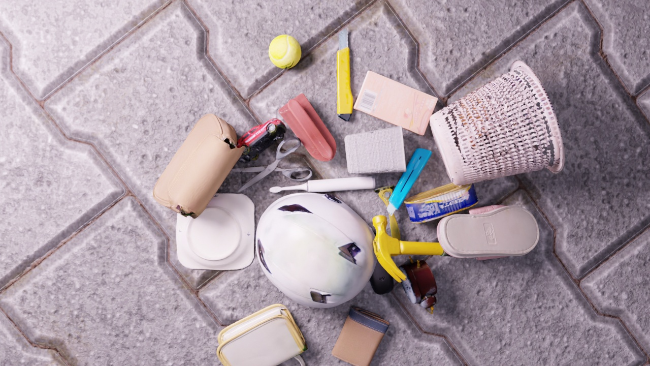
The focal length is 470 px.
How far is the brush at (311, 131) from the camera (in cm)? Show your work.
Opposite edges: (289, 100), (330, 160)
Actual span across the line of sight ≈ 14.7 cm
Apparent span = √((330 − 289)² + (160 − 100)²) = 73 px
Depth = focal length × actual span / apparent span = 470 × 14.7 / 73 = 94.6 cm
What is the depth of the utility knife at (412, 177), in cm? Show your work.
Opposite edges: (425, 149), (388, 213)
Actual span across the line of sight ≈ 15.5 cm
Apparent span = √((425 − 388)² + (213 − 149)²) = 74 px
Depth = focal length × actual span / apparent span = 470 × 15.5 / 74 = 98.4 cm
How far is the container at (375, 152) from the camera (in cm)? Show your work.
Opposite edges: (345, 150), (404, 150)
Actual span across the line of sight ≈ 12.0 cm
Apparent span = 404 − 345 = 59 px
Depth = focal length × actual span / apparent span = 470 × 12.0 / 59 = 95.6 cm
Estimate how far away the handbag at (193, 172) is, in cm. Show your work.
Opposite edges: (228, 123), (171, 209)
Actual span across the line of sight ≈ 20.1 cm
Apparent span = √((228 − 171)² + (209 − 123)²) = 103 px
Depth = focal length × actual span / apparent span = 470 × 20.1 / 103 = 91.7 cm
